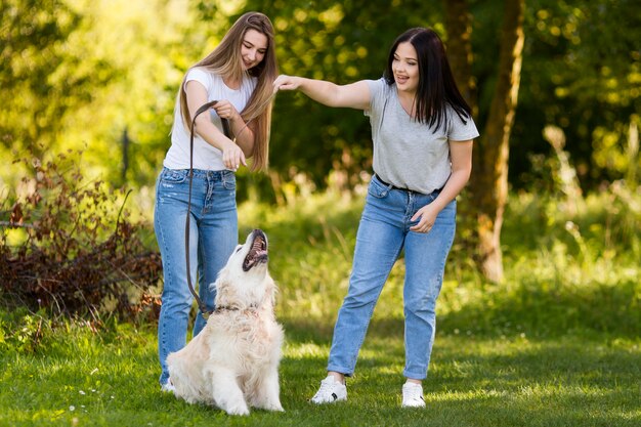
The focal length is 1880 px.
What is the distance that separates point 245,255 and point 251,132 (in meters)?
1.16

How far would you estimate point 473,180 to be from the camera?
21.7 metres

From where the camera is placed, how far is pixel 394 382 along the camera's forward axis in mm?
12977

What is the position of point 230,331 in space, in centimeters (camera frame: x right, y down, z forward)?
(-49, 64, 1027)

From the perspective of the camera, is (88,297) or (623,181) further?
(623,181)

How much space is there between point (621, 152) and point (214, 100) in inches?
1039

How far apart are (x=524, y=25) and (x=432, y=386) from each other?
12257 mm

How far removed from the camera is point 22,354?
12648 mm

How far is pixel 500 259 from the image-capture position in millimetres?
21094

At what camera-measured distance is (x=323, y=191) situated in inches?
1262

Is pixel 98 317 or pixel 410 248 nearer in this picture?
pixel 410 248

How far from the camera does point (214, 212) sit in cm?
1114

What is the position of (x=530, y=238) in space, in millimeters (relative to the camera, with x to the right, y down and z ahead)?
(2678, 313, 23937)

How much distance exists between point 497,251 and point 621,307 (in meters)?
2.71

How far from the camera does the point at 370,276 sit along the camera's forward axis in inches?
435

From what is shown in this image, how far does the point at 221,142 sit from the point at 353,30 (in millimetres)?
18160

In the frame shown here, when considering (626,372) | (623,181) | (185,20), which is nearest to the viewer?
(626,372)

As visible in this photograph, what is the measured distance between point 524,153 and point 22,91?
33.0ft

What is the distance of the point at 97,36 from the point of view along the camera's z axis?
41.9 metres

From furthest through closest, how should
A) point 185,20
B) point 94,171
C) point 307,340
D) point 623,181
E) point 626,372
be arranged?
point 185,20 > point 94,171 > point 623,181 > point 307,340 > point 626,372

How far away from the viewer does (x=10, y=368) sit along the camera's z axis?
11758 millimetres

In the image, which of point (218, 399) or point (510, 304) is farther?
point (510, 304)

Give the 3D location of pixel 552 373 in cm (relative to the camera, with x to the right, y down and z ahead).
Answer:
(170, 117, 1380)
